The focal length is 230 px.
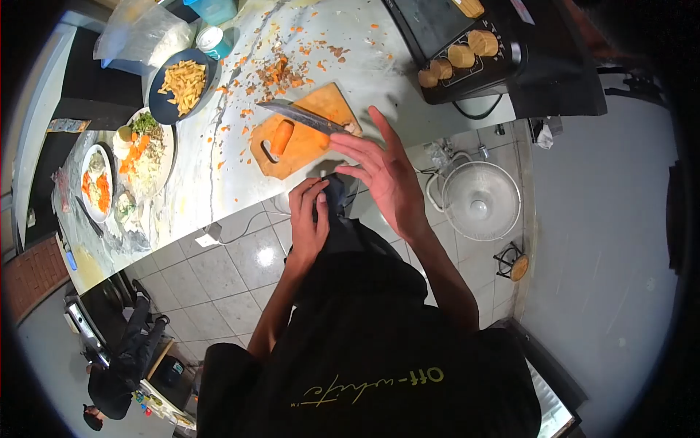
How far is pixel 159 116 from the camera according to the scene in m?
0.392

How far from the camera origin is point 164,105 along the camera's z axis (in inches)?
15.20

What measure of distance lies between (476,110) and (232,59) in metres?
0.637

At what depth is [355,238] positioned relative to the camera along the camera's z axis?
0.597 metres

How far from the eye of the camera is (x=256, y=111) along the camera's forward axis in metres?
0.438

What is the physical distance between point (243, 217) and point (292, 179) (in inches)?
39.93

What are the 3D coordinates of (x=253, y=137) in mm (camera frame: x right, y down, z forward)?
(-198, -177, 444)

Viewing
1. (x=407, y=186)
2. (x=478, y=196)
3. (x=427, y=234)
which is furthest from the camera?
(x=478, y=196)

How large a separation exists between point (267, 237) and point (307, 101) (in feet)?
3.978

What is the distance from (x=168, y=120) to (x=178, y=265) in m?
1.542

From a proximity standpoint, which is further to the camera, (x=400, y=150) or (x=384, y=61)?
(x=384, y=61)

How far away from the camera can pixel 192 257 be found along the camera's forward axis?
1.471 meters

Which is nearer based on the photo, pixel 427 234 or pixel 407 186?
pixel 407 186

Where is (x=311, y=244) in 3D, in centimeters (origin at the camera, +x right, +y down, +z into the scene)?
(-5.6, 4.7, 40.0)

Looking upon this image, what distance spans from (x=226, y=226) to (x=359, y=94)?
4.105 feet

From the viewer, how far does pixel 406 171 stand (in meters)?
0.238

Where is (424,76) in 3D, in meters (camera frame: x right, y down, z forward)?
(0.169, -0.293, 0.373)

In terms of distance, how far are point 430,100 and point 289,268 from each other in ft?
1.582

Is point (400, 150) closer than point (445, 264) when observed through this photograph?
Yes

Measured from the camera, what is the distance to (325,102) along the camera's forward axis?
0.436m

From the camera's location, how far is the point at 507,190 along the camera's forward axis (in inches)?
40.15

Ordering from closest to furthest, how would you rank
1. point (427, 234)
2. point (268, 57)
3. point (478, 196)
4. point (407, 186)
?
point (407, 186), point (427, 234), point (268, 57), point (478, 196)

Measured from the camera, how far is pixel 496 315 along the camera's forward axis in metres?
1.901
